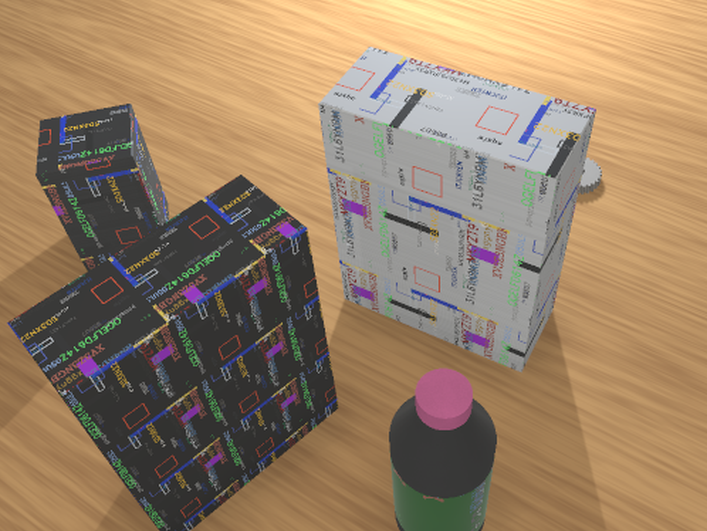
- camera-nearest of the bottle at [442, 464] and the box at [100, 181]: The bottle.
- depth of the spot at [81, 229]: 65 centimetres.
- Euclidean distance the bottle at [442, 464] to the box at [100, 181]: 36 centimetres.
